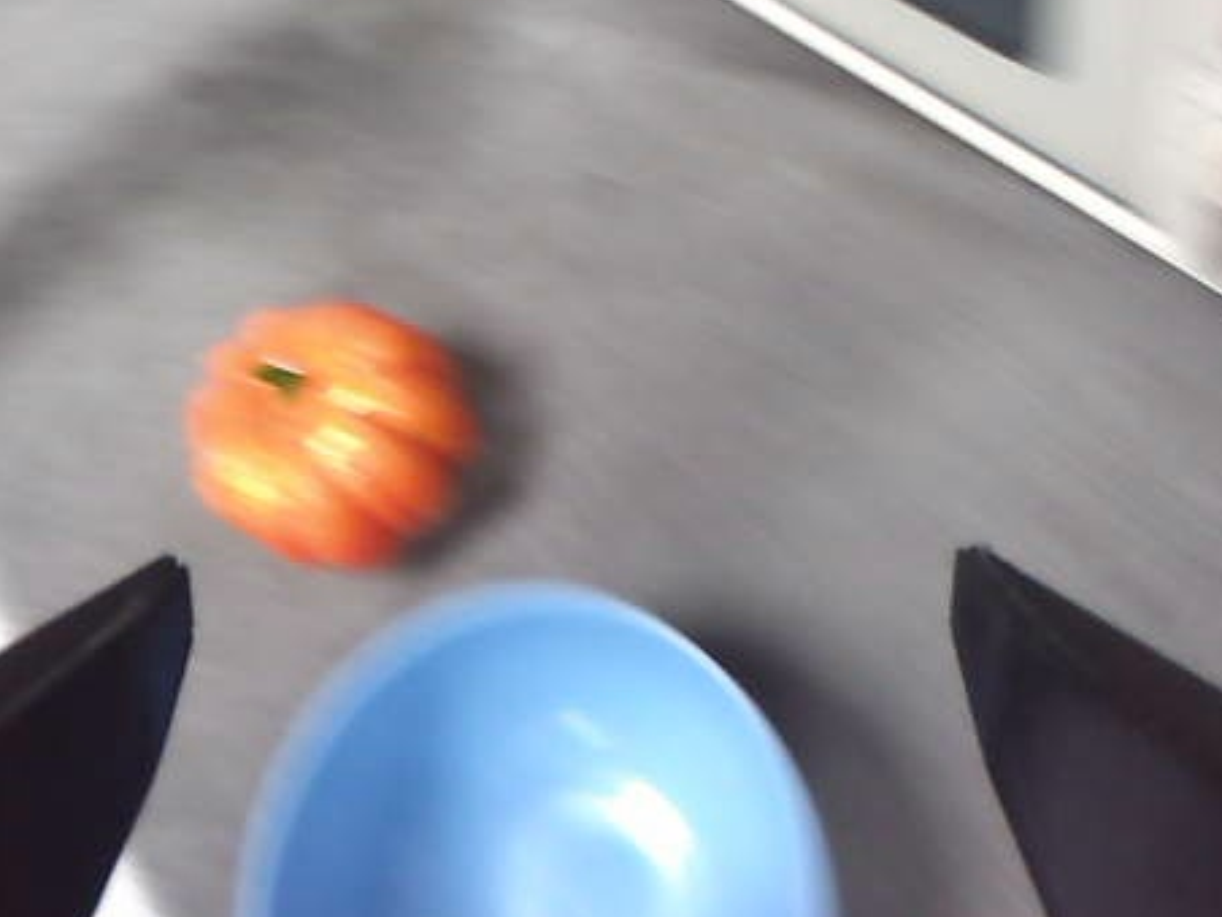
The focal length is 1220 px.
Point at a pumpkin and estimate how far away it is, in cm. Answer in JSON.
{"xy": [333, 428], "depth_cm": 36.4}
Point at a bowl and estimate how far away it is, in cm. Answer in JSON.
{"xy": [536, 791], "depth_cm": 33.8}
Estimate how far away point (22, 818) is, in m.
0.092
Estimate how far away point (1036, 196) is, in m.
0.392
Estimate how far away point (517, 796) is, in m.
0.338
